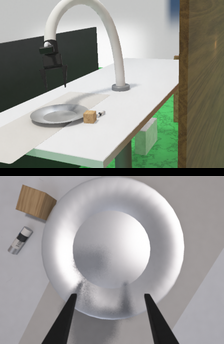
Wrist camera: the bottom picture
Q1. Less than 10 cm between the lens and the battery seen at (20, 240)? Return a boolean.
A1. False

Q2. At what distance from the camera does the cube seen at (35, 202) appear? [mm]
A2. 214 mm.

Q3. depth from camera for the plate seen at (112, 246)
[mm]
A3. 241 mm.

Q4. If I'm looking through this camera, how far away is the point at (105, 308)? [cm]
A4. 24.0 cm.

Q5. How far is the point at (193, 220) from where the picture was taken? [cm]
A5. 23.1 cm.

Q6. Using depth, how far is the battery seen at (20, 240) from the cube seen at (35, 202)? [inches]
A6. 2.8 in.

